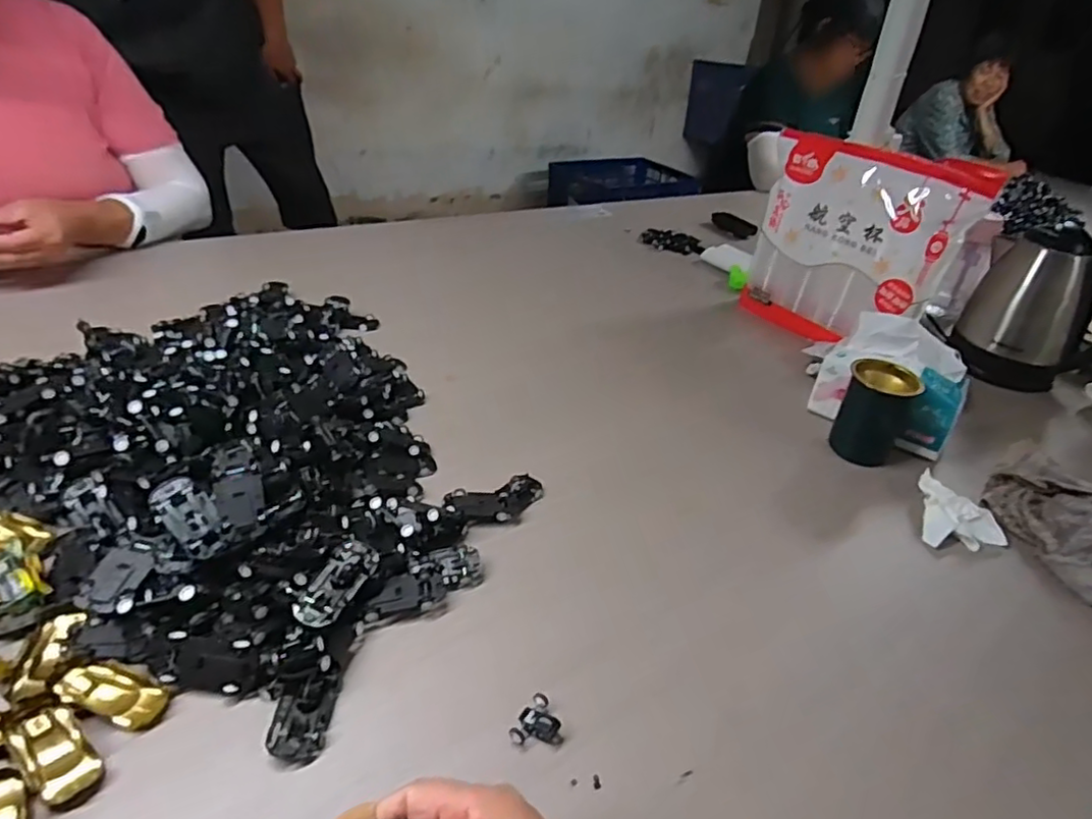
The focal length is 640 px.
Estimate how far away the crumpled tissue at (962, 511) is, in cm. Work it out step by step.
Edges: (917, 483), (1007, 546)
Real size ~ 11.2 cm
Size in the image = sqrt((1007 - 917)**2 + (546 - 483)**2) = 110 px
Depth = focal length * real size / size in the image = 640 * 11.2 / 110 = 65.2 cm
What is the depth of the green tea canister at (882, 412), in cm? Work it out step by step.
Edges: (893, 362), (854, 464)
Real size ~ 12.3 cm
Size in the image = sqrt((893 - 854)**2 + (464 - 362)**2) = 109 px
Depth = focal length * real size / size in the image = 640 * 12.3 / 109 = 72.2 cm
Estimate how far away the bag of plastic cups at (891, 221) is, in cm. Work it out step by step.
Edges: (752, 177), (1005, 177)
Real size ~ 37.3 cm
Size in the image = 1005 - 752 = 253 px
Depth = focal length * real size / size in the image = 640 * 37.3 / 253 = 94.4 cm
